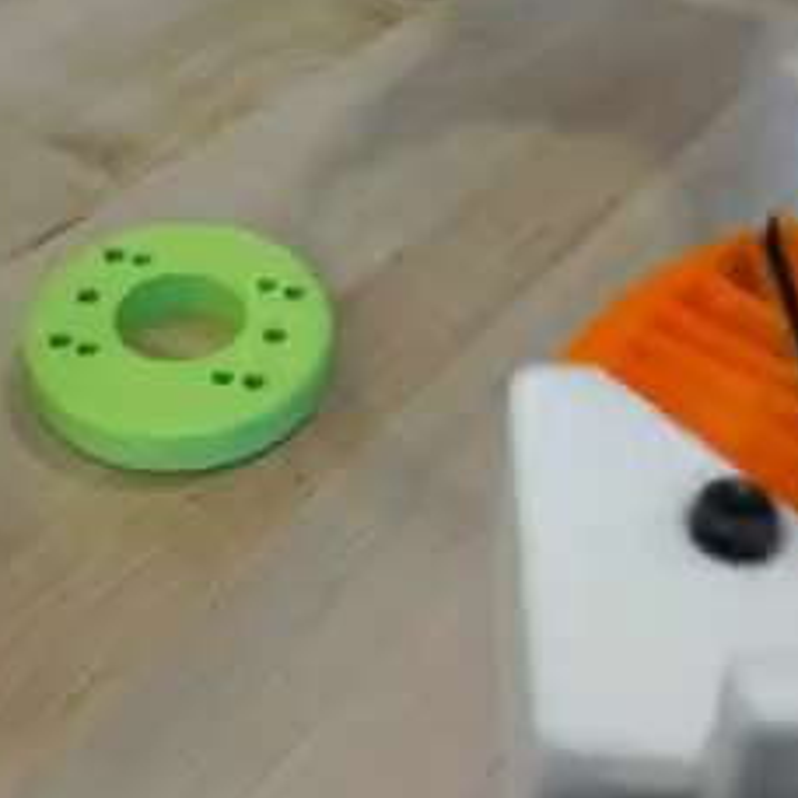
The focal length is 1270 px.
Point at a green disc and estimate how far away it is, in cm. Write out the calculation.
Position in the image: (183, 320)
Edges: (26, 348), (330, 348)
Apparent size = 330 - 26 = 304 px
True size ≈ 8.5 cm
Distance from the camera = focal length * true size / apparent size = 1270 * 8.5 / 304 = 35.5 cm
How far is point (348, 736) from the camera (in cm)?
29.7
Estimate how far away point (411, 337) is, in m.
0.400
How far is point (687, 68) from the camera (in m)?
0.539
